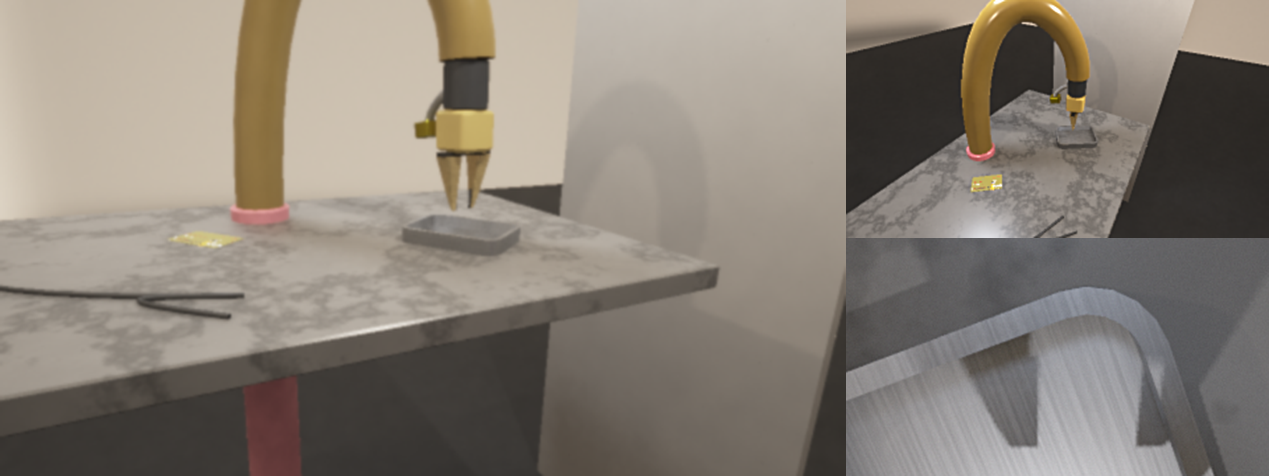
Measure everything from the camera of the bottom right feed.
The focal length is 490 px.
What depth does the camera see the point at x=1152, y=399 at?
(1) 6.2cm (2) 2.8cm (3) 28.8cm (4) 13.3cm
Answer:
4
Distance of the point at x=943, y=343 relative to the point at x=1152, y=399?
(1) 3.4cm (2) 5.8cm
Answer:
2
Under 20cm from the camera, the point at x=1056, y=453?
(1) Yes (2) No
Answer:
1
